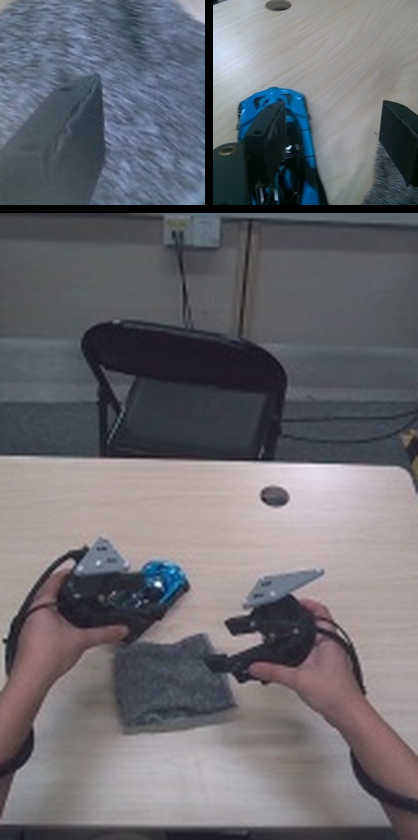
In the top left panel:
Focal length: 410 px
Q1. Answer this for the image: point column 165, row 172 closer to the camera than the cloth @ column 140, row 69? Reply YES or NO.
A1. YES

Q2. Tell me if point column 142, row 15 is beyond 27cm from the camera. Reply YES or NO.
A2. NO

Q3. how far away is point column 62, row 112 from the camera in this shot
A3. 9cm

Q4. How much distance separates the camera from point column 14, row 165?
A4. 7cm

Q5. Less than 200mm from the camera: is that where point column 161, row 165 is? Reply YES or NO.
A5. YES

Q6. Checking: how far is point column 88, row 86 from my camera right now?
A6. 10cm

